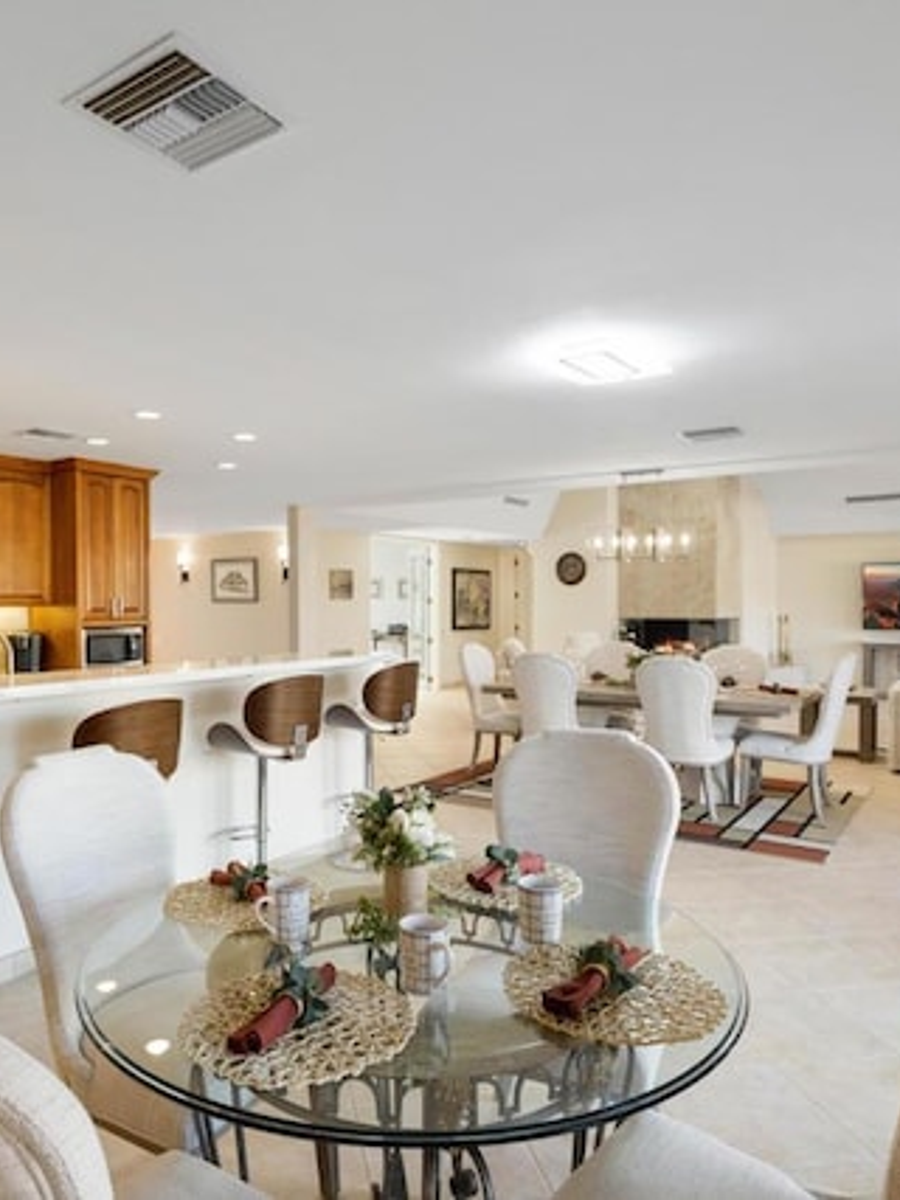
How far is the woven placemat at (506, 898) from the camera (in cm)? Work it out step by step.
Edges: (429, 884), (583, 890)
True span ≈ 34.1 cm
Span in the image = sqrt((583 - 429)^2 + (890 - 884)^2) = 154 px
Focal length ≈ 890 px
Depth = focal length * true span / span in the image = 890 * 34.1 / 154 = 197.1 cm
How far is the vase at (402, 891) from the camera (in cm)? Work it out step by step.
Edges: (404, 866), (404, 916)
True span ≈ 10.1 cm
Span in the image = 916 - 866 = 50 px
Depth = focal length * true span / span in the image = 890 * 10.1 / 50 = 179.8 cm
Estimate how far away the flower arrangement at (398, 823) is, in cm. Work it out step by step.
Edges: (351, 845), (452, 845)
True span ≈ 20.0 cm
Span in the image = 452 - 351 = 101 px
Depth = focal length * true span / span in the image = 890 * 20.0 / 101 = 176.2 cm
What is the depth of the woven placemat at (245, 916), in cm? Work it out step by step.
Edges: (167, 896), (326, 908)
True span ≈ 33.9 cm
Span in the image = sqrt((326 - 167)^2 + (908 - 896)^2) = 159 px
Depth = focal length * true span / span in the image = 890 * 33.9 / 159 = 189.8 cm
